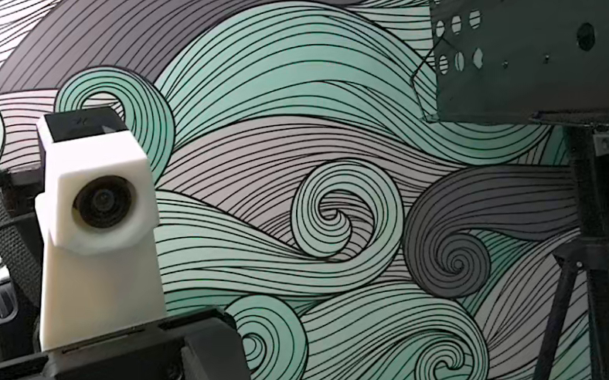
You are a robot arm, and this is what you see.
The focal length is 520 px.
how far away is the spot at pixel (484, 280) from the camera in this shot 34.9 inches
Please compute the straight-line distance between the spot at pixel (489, 337) and the spot at pixel (484, 280). 3.1 inches
What's the range from the camera to the spot at pixel (539, 102)? 23.3 inches
Depth of the spot at pixel (489, 337) from the viewer? 35.3 inches
Less than 10 inches from the camera: is that where the spot at pixel (61, 276) is? (Y/N) Y
How far into the scene is the spot at pixel (495, 156), counting from the camera? 34.6 inches
Estimate how far from the lens the spot at pixel (420, 334) is. 34.0 inches
